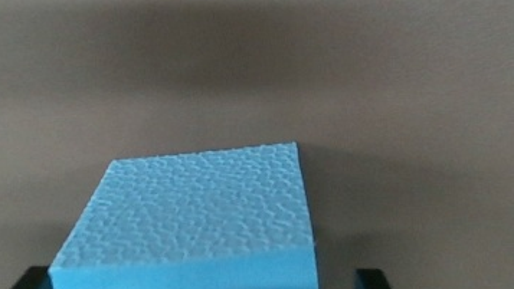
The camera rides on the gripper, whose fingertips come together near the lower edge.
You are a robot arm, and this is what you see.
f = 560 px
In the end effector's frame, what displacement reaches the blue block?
Left 2 millimeters, up 21 millimeters and back 37 millimeters.

